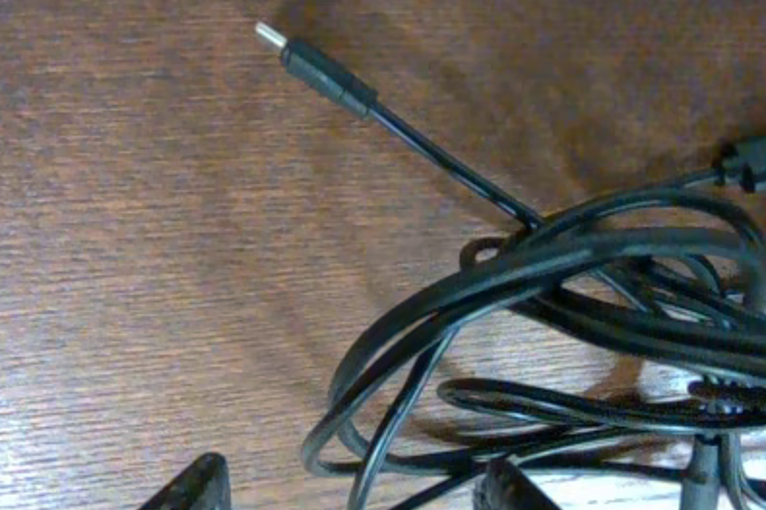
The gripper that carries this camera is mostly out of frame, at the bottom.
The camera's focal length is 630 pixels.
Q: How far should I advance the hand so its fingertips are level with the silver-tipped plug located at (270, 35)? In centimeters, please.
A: roughly 7.4 cm
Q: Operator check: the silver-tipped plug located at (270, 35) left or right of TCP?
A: left
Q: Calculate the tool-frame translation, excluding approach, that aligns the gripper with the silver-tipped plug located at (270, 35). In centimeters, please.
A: left 2.0 cm, up 5.7 cm
